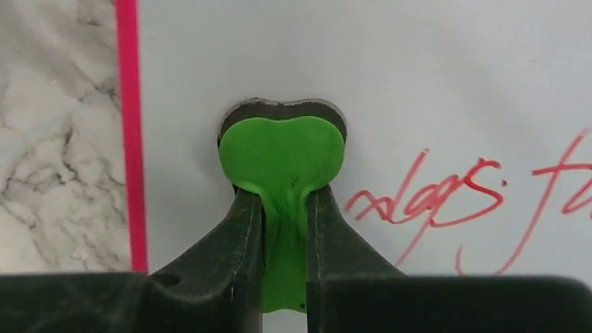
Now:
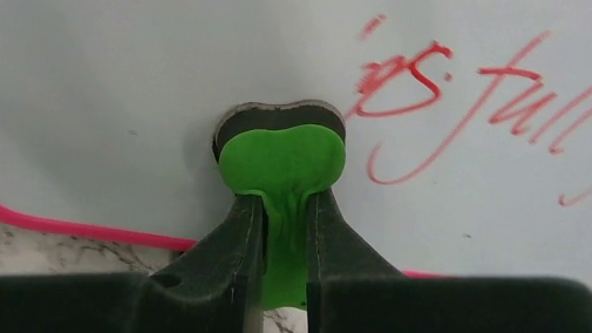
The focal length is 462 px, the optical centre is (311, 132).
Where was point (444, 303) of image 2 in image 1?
on the gripper
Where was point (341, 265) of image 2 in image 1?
on the gripper
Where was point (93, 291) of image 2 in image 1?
on the gripper
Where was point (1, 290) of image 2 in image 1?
on the gripper
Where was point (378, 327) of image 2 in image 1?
on the gripper
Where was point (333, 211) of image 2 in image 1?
on the gripper
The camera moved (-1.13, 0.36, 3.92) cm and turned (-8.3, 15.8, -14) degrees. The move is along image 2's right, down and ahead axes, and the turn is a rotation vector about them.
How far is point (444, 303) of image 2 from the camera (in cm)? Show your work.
Same point in image 1: it moves with the camera, so can't triangulate
Depth by eye ≈ 3.3 cm
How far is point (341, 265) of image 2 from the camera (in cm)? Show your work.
Same point in image 1: it moves with the camera, so can't triangulate
Depth by eye ≈ 8.6 cm
